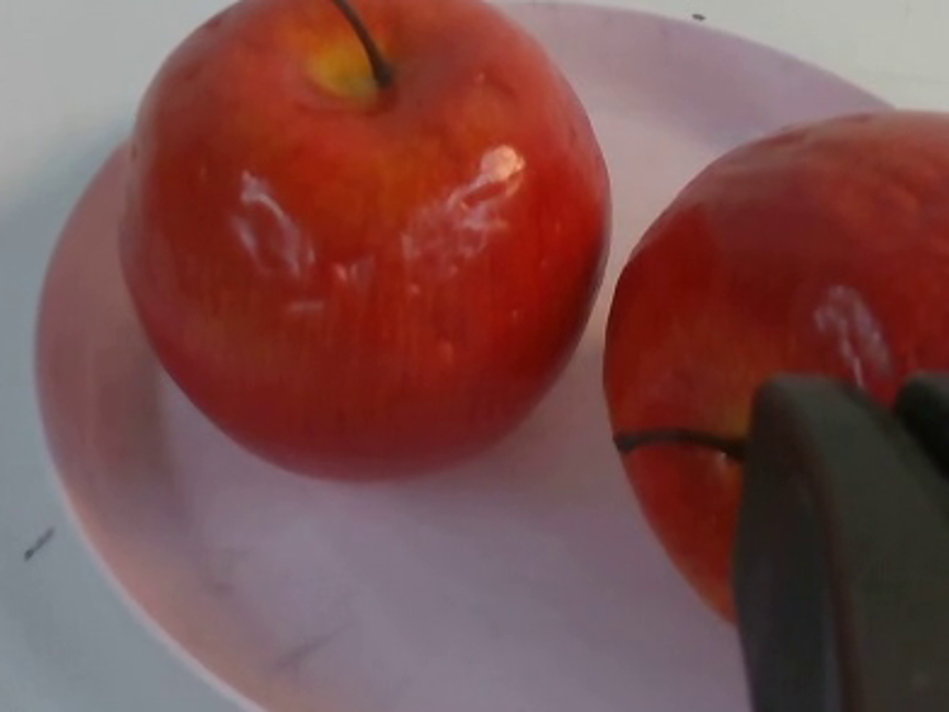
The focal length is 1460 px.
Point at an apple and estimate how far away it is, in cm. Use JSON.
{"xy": [366, 204], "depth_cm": 20.7}
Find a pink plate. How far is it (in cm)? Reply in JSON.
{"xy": [499, 592], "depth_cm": 23.5}
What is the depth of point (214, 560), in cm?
23.6
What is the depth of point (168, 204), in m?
0.217
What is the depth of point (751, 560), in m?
0.111
